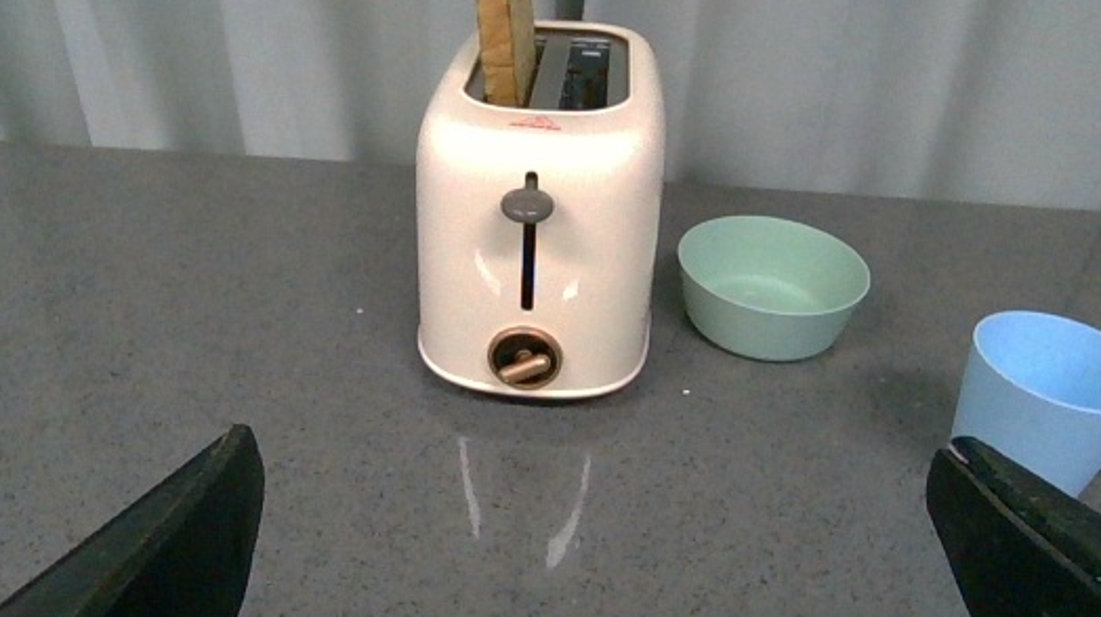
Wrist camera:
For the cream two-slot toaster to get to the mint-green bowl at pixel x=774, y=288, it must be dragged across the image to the right.
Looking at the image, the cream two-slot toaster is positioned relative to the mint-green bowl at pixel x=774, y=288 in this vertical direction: up.
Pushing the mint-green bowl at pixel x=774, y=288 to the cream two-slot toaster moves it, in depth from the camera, closer
